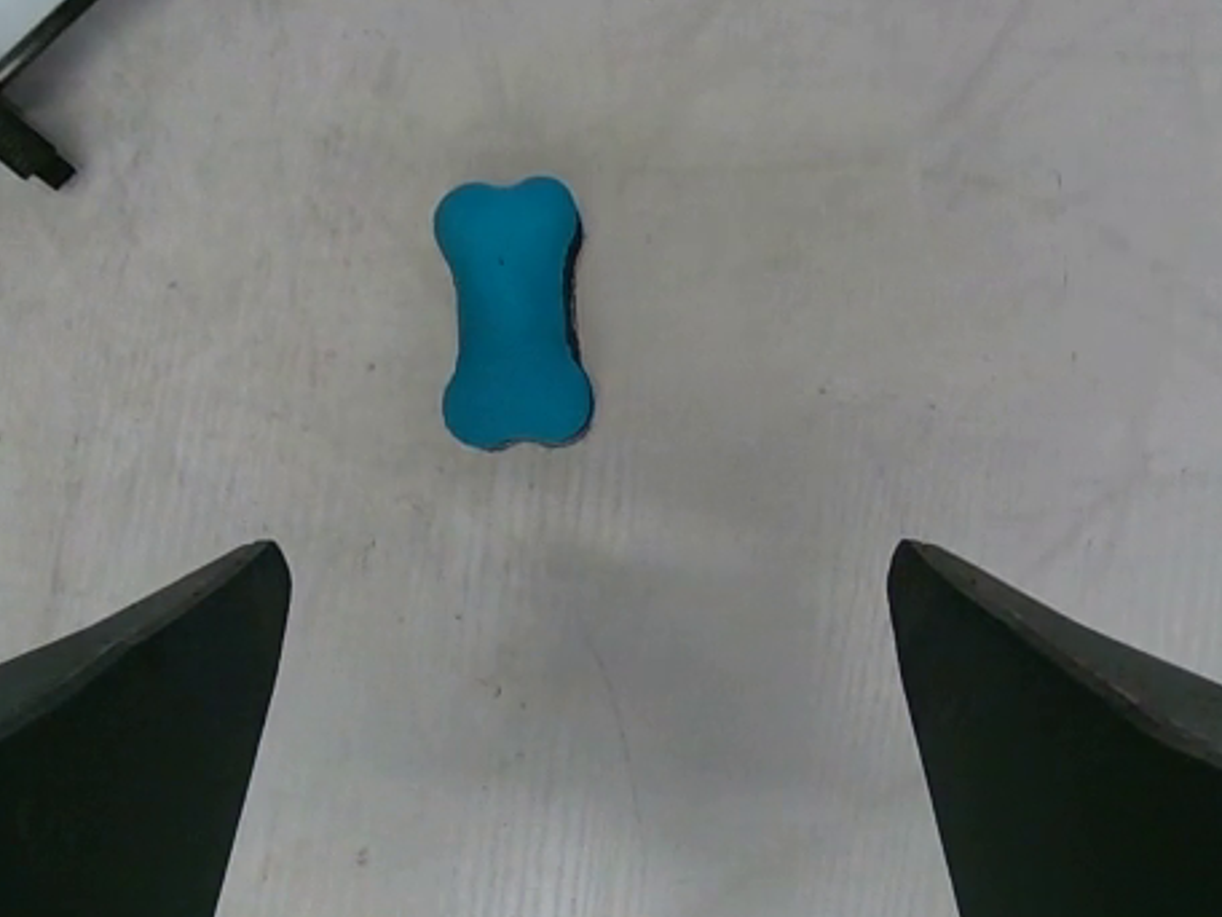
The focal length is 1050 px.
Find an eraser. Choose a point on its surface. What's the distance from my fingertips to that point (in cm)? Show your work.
Where the fingertips would meet: pixel (583, 575), depth ~ 14.9 cm
Eraser: pixel (510, 304), depth ~ 28.1 cm
Forward = object depth - fingertip depth = 28.1 - 14.9 = 13.2 cm
Right of the fingertips ~ -2.1 cm
Down from the fingertips ~ -5.7 cm
Straight-line distance = sqrt(forward**2 + right**2 + down**2) = sqrt(13.2**2 + (-2.1)**2 + (-5.7)**2) = 14.5 cm
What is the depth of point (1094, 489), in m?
0.28
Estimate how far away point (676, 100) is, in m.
0.31
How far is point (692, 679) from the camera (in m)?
0.29
